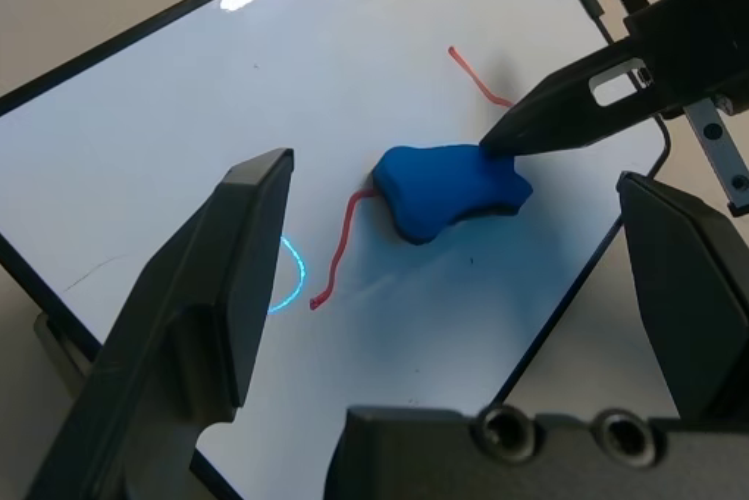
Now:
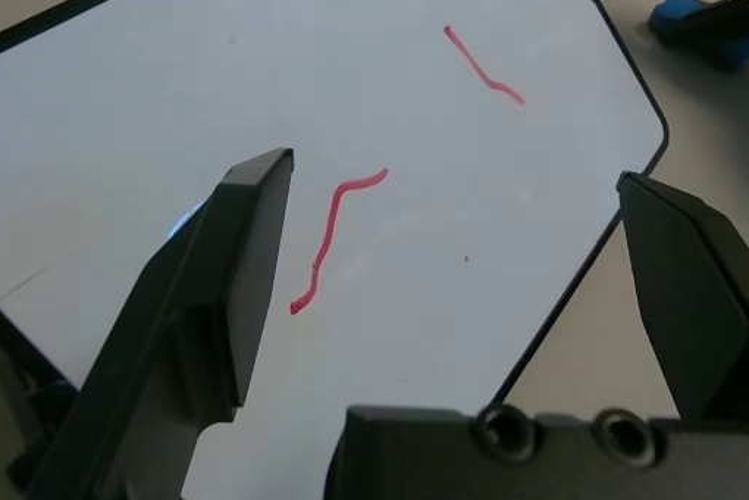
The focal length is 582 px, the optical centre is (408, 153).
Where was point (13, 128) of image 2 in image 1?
[73, 145]
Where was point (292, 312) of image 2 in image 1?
[312, 308]
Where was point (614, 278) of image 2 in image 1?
[617, 282]
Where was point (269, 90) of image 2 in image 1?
[290, 109]
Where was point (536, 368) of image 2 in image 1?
[542, 366]
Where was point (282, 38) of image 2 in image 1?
[301, 63]
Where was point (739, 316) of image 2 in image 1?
on the gripper
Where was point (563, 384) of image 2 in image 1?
[567, 381]
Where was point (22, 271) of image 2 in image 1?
[80, 268]
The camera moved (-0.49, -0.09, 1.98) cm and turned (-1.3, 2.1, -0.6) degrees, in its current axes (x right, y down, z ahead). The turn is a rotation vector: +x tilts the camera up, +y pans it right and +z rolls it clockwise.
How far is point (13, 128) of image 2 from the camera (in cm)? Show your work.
In image 1: (73, 145)
Lens distortion: small
Without the rotation = (73, 145) rotated by (1.3, -2.1, 0.6) degrees = (44, 128)
Parallax in x = 44 - 13 = 31 px
Pixels from centre = 44 - 408 = -364 px
Depth = (focal length * move right - pixels from centre * move ahead) / parallax = (582 * (-0.49) - (-364) * 1.98) / 31 = (-285.18 - (-720.72)) / 31 = 435.54 / 31 = 14.0 cm
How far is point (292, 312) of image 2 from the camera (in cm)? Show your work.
In image 1: (312, 308)
Lens distortion: small
Without the rotation = (312, 308) rotated by (1.3, -2.1, 0.6) degrees = (289, 294)
Parallax in y = 294 - 312 = -18 px
Pixels from centre = 294 - 153 = 141 px
Depth = (focal length * move down - pixels from centre * move ahead) / parallax = (582 * (-0.09) - 141 * 1.98) / (-18) = (-52.38 - 279.18) / (-18) = -331.56 / (-18) = 18.4 cm
